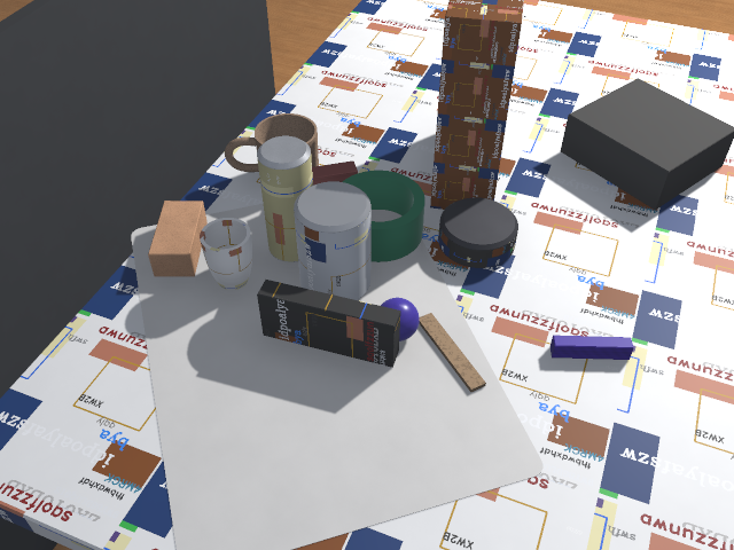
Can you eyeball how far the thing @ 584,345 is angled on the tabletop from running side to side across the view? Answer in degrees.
2
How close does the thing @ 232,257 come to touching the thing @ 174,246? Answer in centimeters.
1.8
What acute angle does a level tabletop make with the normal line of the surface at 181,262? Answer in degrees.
0
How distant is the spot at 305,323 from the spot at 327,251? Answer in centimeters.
7.1
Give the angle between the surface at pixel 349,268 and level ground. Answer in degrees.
90
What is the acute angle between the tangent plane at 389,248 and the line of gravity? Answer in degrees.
0
